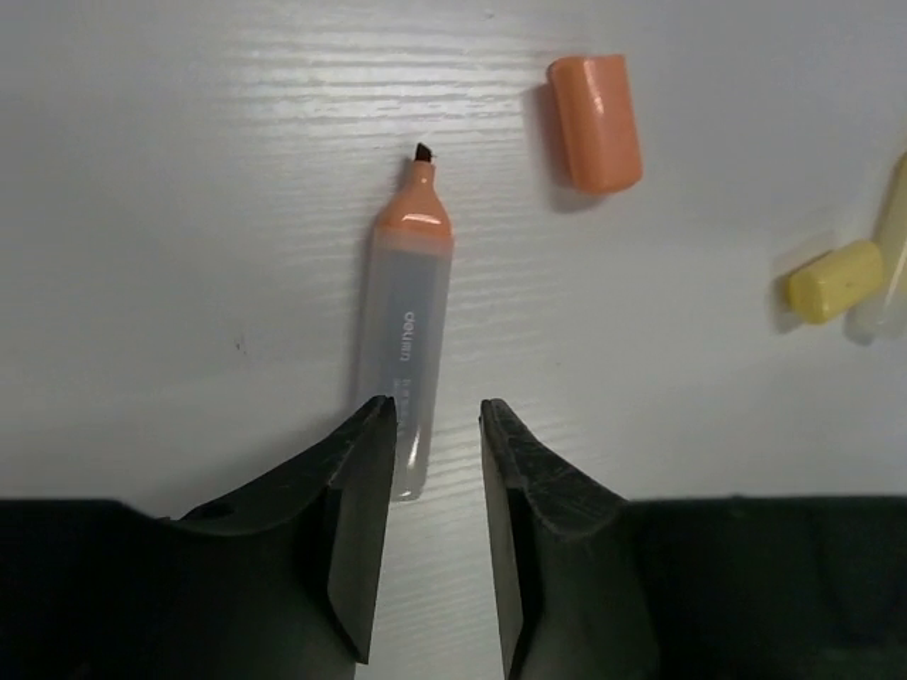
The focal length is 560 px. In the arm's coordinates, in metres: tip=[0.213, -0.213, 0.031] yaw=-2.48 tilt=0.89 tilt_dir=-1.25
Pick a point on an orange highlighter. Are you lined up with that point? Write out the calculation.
Orange highlighter: at (414, 237)
Going straight down, the gripper lands at: (417, 399)
Gap right in the image ≈ -0.002 m
Gap up in the image ≈ 0.047 m
Image right, in the arm's axes = (cos(yaw), sin(yaw)) = (cos(-2.48), sin(-2.48)) = (-0.789, -0.614)
Image up, in the arm's axes = (-sin(yaw), cos(yaw)) = (0.614, -0.789)
Move = gap right · image right + gap up · image up = -0.002 · (-0.789, -0.614) + 0.047 · (0.614, -0.789) = (0.030, -0.036) m
New position = tip + move = (0.213, -0.213) + (0.030, -0.036) = (0.243, -0.249) m
Length of the move = √(0.030² + (-0.036)²) = 0.047 m
Lined up (within 0.02 m)? 0.047 ≥ 0.02, so no
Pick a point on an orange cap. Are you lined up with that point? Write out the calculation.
Orange cap: at (590, 85)
Going straight down, the gripper lands at: (417, 399)
Gap right in the image ≈ 0.050 m
Gap up in the image ≈ 0.093 m
Image right, in the arm's axes = (cos(yaw), sin(yaw)) = (cos(-2.48), sin(-2.48)) = (-0.789, -0.614)
Image up, in the arm's axes = (-sin(yaw), cos(yaw)) = (0.614, -0.789)
Move = gap right · image right + gap up · image up = 0.050 · (-0.789, -0.614) + 0.093 · (0.614, -0.789) = (0.018, -0.104) m
New position = tip + move = (0.213, -0.213) + (0.018, -0.104) = (0.231, -0.317) m
Length of the move = √(0.018² + (-0.104)²) = 0.106 m
Lined up (within 0.02 m)? 0.106 ≥ 0.02, so no
